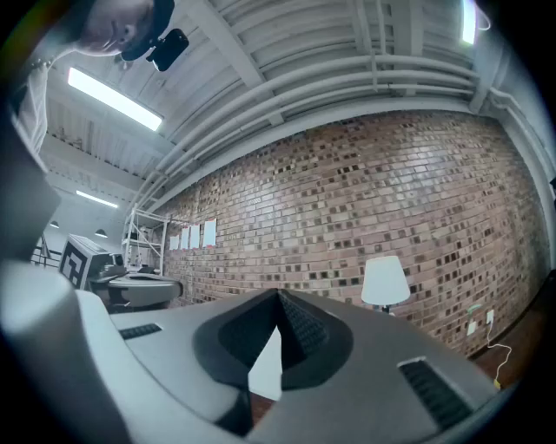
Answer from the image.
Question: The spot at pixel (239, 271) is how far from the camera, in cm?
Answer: 103.1 cm

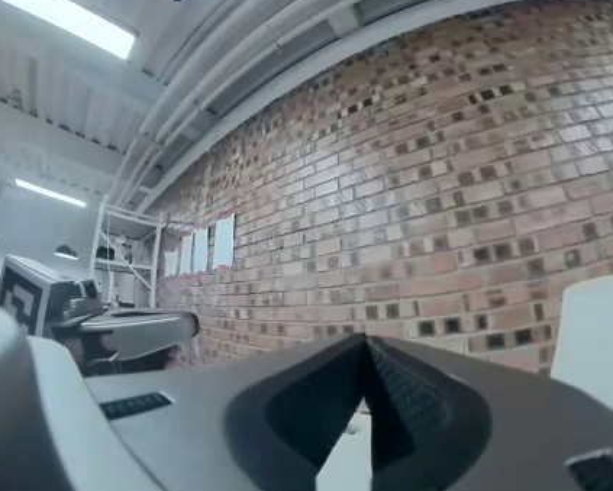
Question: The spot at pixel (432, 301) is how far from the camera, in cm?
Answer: 53.4 cm

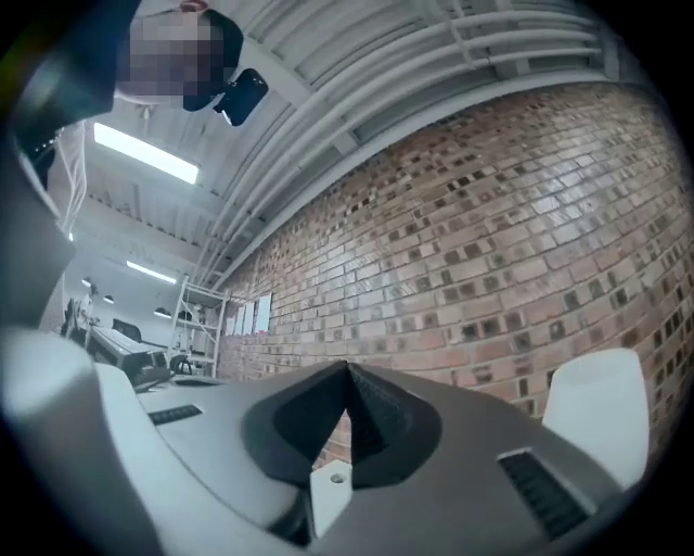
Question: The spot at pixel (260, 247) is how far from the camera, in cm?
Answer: 167.5 cm

